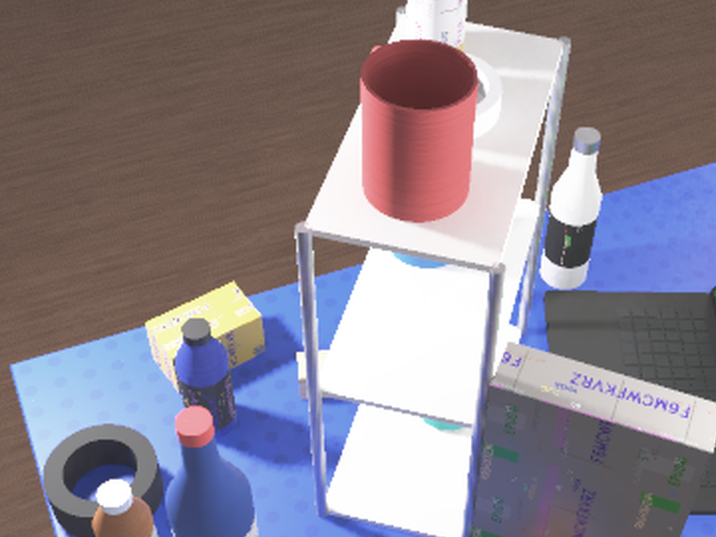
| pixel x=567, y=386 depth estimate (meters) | 0.994 |
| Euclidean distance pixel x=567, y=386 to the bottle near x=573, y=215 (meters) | 0.422 |
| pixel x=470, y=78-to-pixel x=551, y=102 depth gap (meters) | 0.251 |
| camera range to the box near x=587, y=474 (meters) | 1.032 |
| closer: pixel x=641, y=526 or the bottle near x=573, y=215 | pixel x=641, y=526 |
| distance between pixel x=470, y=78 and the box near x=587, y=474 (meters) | 0.377 |
